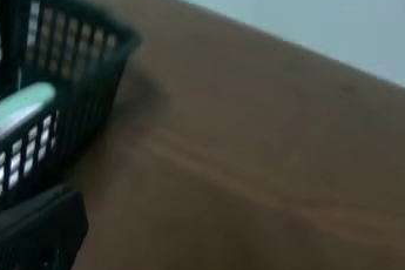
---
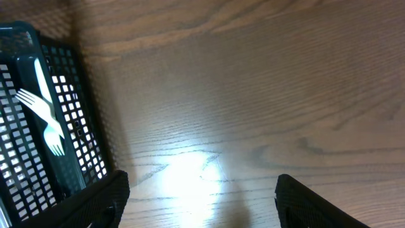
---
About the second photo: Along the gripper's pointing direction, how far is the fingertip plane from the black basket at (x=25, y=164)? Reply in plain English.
Ignoring sideways offset, the black basket at (x=25, y=164) is ahead of the fingertips along the approach axis by 17.4 cm.
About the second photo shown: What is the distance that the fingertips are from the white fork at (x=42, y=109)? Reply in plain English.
From the fingertips, the distance to the white fork at (x=42, y=109) comes to 32.9 cm.
